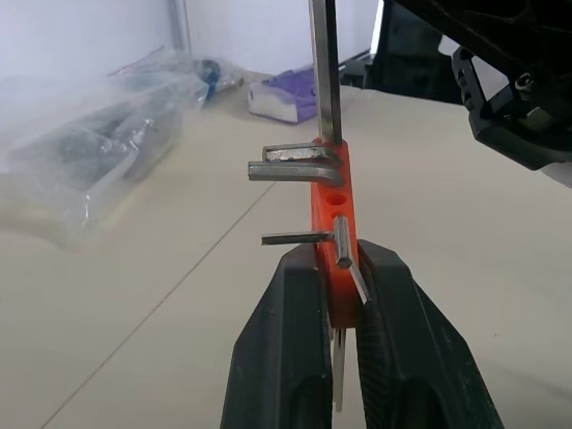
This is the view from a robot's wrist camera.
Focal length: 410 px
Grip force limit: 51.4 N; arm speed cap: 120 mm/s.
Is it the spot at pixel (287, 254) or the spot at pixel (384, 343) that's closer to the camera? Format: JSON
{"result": "spot at pixel (384, 343)"}
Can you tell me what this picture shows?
Black gripper fingers are holding an orange-red holder fitted with several metal hex keys above a pale table, with plastic packaging in the background.
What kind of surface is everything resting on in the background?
It is a plain, pale beige tabletop with a thin line running across it.
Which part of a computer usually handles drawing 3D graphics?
The graphics card (GPU)
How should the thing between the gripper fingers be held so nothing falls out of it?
Grip its plastic body firmly and keep it steady so the metal keys don't slip out.
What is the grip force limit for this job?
The grip force limit is 51.4 N.
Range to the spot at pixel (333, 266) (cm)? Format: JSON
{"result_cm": 7.9}
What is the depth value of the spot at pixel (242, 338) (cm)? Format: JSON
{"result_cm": 6.7}
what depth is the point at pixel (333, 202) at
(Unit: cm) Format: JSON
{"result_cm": 9.3}
